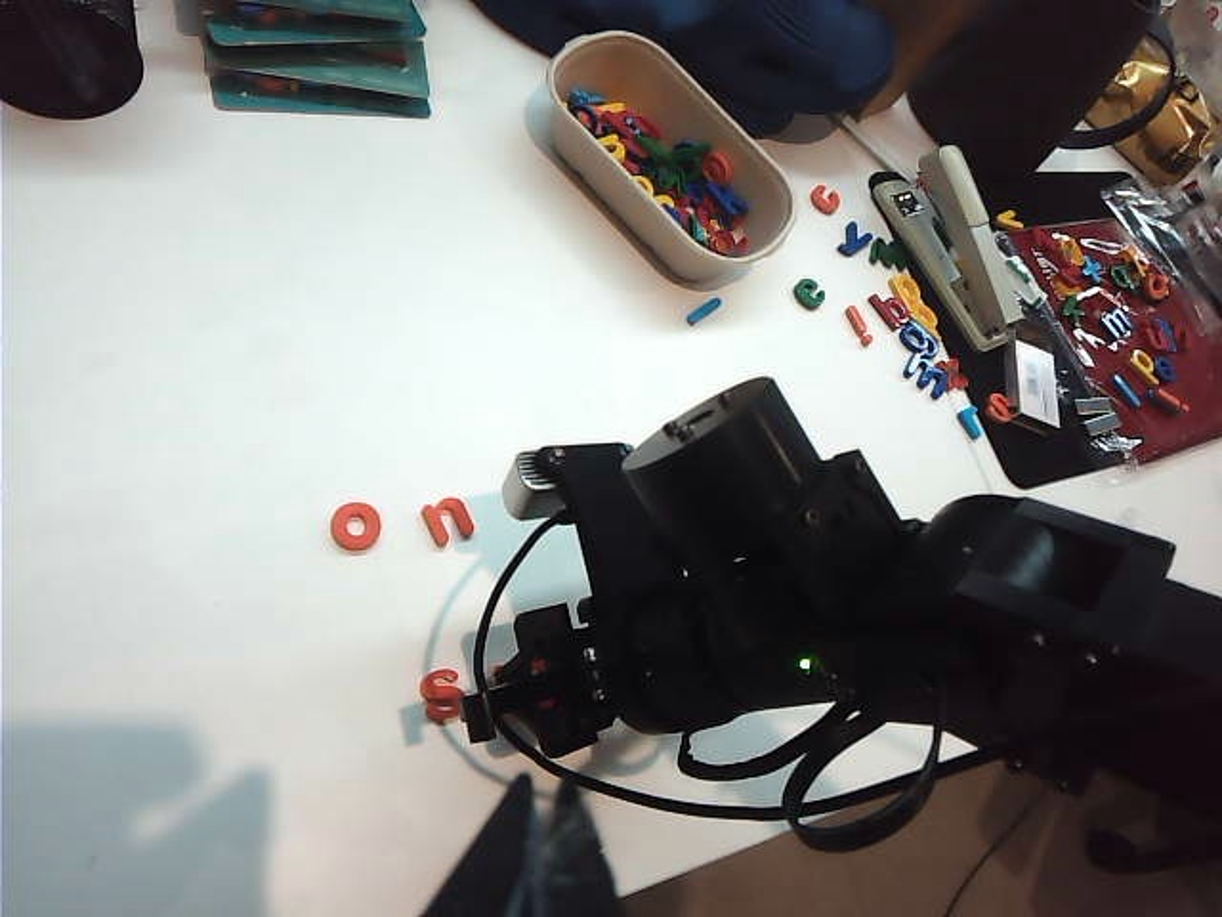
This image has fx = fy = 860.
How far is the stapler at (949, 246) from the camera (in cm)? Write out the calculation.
Physical size ≈ 15.0 cm
Opposite edges: (919, 178), (994, 347)
Size in pixels = √((994 − 919)² + (347 − 178)²) = 185 px
Distance from the camera = focal length × physical size ÷ size in pixels = 860 × 15.0 ÷ 185 = 69.7 cm
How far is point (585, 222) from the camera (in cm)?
58.7
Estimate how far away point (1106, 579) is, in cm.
23.4
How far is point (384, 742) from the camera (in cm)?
41.0
